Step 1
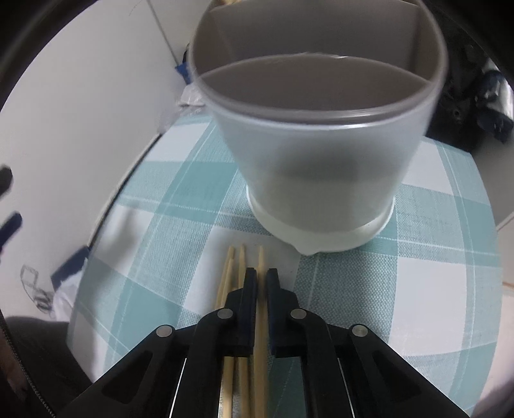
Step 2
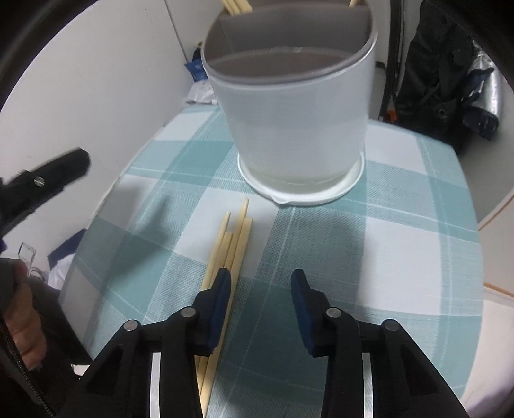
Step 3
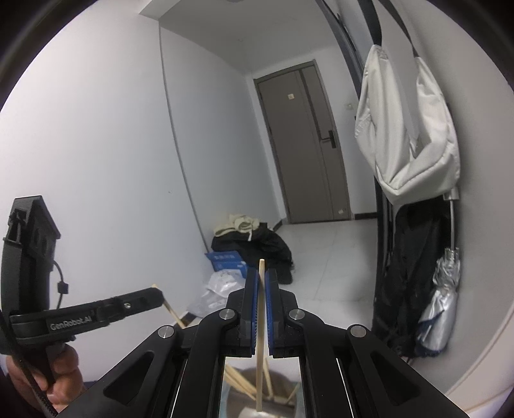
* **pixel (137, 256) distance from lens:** 0.919 m
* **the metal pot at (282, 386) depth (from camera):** 0.203 m
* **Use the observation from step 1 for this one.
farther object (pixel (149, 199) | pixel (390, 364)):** pixel (149, 199)
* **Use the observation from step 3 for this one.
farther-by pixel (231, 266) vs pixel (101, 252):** 0.627 m
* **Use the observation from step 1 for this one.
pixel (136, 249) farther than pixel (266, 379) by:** 0.064 m
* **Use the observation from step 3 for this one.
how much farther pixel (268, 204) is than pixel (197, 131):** 0.986 m
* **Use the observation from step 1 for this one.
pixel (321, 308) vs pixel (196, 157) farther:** pixel (196, 157)
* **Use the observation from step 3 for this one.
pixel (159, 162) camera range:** 1.077 m
